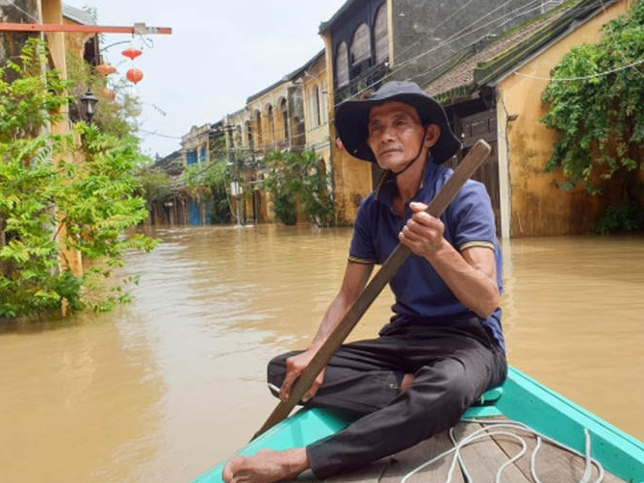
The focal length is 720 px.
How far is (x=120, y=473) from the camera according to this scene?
313cm

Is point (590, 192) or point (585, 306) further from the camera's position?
point (590, 192)

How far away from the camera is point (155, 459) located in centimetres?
328

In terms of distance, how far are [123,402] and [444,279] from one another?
8.53 feet

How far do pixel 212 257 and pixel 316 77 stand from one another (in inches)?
572

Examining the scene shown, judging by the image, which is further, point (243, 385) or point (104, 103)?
point (104, 103)

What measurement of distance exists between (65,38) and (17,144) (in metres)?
9.09

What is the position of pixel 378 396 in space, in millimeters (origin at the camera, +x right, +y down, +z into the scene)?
(199, 543, 2507)

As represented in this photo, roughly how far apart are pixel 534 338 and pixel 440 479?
3.21 m

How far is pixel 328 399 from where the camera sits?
8.35 feet

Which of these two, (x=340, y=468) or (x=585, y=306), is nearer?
(x=340, y=468)

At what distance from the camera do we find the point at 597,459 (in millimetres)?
2041

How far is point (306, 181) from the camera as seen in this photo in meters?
24.8

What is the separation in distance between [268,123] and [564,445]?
111 ft

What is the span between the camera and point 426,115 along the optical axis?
265 centimetres

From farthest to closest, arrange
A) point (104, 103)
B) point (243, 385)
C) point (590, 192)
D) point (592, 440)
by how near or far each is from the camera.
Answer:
point (104, 103)
point (590, 192)
point (243, 385)
point (592, 440)

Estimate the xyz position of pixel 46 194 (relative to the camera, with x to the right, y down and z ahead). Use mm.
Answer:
(-2379, -403, 6365)

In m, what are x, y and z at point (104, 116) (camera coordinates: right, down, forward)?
(-5.13, -2.95, 17.35)

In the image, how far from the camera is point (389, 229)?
108 inches

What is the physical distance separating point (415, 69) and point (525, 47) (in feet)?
24.0

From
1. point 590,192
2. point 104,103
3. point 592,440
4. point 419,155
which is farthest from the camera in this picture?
point 104,103

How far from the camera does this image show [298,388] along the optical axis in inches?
98.7

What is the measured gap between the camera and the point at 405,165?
262 centimetres
